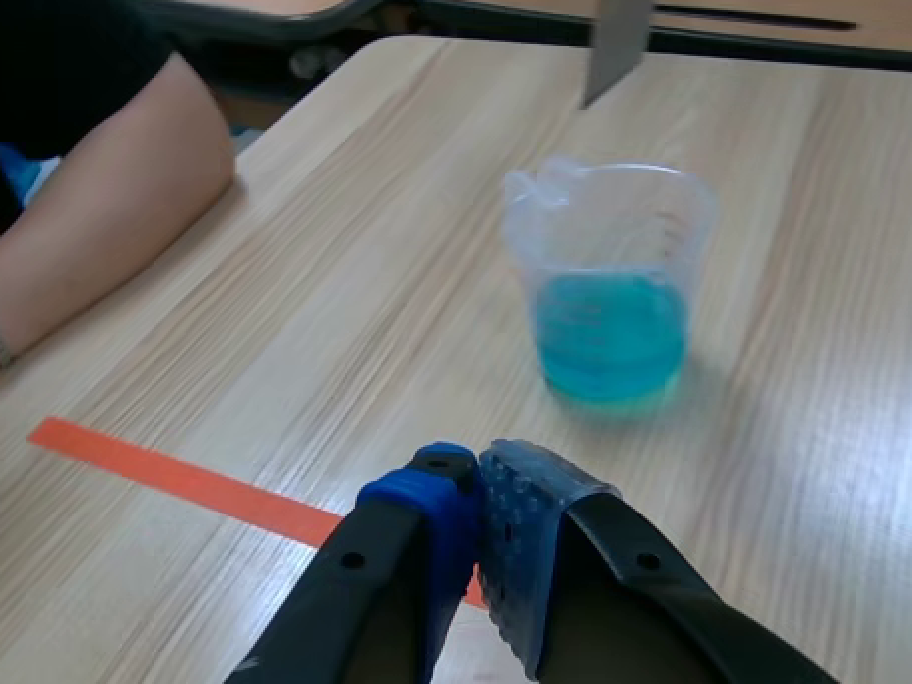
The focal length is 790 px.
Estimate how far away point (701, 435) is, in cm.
37.6
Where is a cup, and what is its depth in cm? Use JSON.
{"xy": [605, 240], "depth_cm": 40.6}
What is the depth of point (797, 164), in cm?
52.4
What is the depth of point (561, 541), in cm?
10.2
